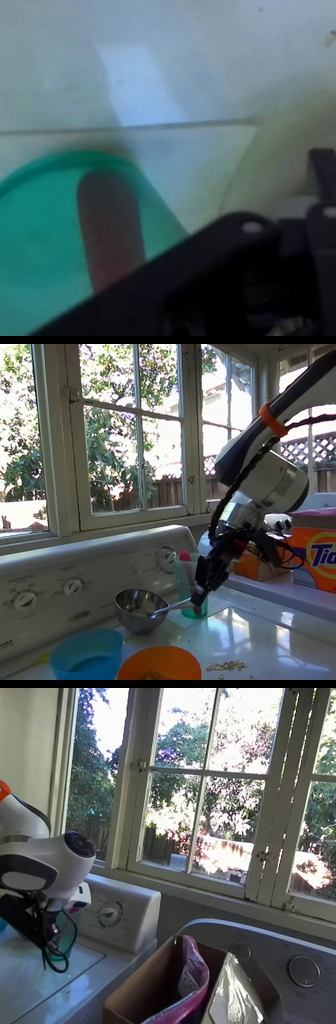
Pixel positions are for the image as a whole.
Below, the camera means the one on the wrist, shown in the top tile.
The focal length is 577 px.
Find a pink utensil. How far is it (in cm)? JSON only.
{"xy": [110, 226], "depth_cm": 17.6}
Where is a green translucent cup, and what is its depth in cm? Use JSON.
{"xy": [23, 269], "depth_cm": 16.6}
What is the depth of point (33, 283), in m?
0.162
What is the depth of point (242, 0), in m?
0.192
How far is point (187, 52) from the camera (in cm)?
19.3
